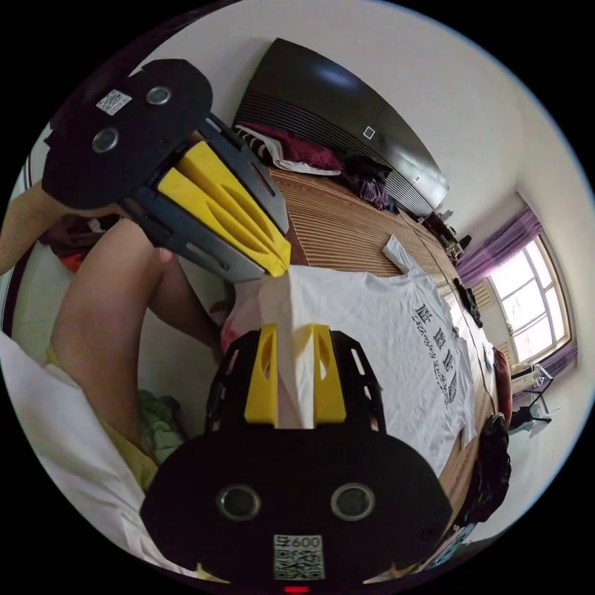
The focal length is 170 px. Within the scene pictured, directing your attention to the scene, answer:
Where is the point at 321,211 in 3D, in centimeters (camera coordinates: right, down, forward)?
(8.9, -35.8, 60.7)

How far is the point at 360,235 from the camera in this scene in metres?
0.665

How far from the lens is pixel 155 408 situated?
1.251ft

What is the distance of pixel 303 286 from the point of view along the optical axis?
0.370 m

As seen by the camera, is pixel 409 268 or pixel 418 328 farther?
pixel 409 268

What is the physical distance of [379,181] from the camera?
991mm

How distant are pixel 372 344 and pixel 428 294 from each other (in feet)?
2.060

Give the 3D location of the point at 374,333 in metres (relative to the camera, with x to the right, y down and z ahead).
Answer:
(0.199, 0.075, 0.427)

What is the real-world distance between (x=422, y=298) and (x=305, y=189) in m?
0.723

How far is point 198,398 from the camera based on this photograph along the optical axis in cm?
81.0

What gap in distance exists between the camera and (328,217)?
1.978 feet

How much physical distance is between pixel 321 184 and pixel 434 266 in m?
1.088

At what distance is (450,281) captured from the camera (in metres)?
1.249

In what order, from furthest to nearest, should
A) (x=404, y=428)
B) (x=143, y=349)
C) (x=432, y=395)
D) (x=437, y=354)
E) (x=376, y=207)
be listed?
(x=376, y=207), (x=143, y=349), (x=437, y=354), (x=432, y=395), (x=404, y=428)

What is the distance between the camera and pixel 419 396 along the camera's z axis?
408mm

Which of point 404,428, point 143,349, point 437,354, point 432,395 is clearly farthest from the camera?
point 143,349

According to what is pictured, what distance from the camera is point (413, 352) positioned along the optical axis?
1.568ft

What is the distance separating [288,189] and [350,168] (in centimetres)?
80.5

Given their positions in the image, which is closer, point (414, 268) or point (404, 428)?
point (404, 428)

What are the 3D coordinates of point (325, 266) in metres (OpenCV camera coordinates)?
(0.075, -0.104, 0.459)

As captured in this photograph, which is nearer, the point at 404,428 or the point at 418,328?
the point at 404,428

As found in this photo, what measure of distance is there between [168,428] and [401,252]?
124.9 cm

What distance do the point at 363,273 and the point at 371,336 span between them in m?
0.202
